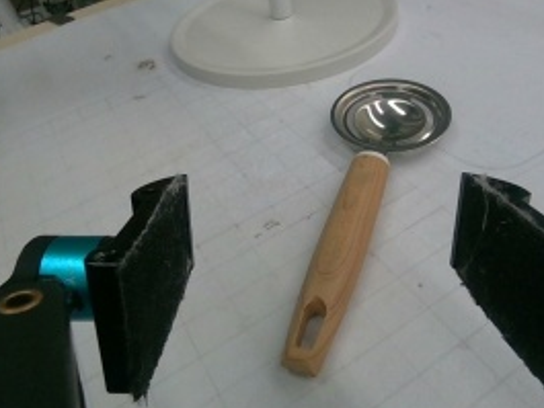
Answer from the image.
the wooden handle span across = 2 cm.
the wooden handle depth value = 20 cm.
